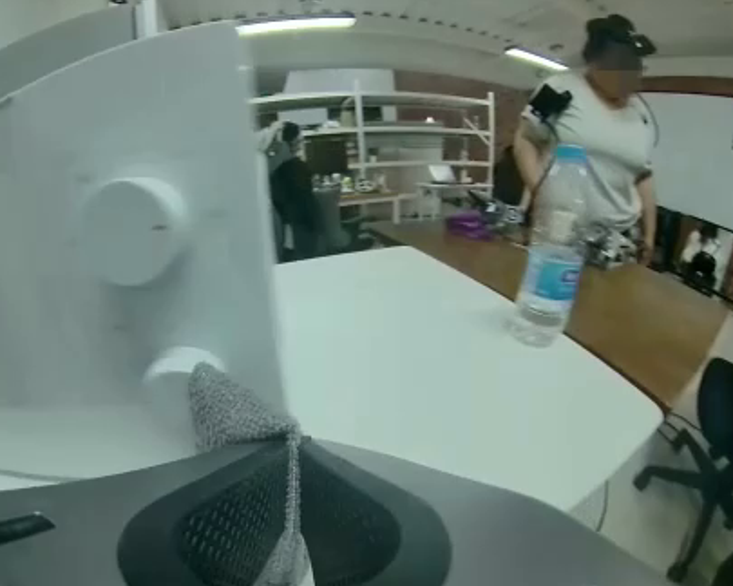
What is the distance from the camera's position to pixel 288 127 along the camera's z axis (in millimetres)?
1321

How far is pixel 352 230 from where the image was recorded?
5.768 feet

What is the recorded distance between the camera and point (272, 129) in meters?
1.286

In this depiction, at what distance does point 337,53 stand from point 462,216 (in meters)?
3.776

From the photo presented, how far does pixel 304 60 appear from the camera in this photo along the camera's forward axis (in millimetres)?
3086

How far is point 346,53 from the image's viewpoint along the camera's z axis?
3120 millimetres

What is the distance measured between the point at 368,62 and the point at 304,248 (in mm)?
3451

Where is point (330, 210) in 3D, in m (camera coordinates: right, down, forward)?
(-0.205, -0.497, 1.601)

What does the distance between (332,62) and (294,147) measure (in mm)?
3026

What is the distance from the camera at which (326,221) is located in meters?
1.610

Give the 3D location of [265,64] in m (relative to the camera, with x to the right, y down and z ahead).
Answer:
(-1.197, -3.180, 2.937)

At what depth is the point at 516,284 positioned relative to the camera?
1.968ft

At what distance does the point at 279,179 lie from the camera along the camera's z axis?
1.491 m
